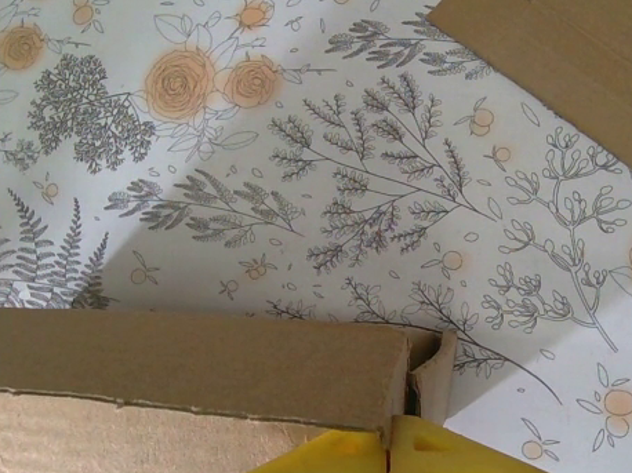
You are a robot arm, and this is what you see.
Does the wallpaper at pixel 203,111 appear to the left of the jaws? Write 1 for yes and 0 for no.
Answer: 1
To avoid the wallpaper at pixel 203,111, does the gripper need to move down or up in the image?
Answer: down
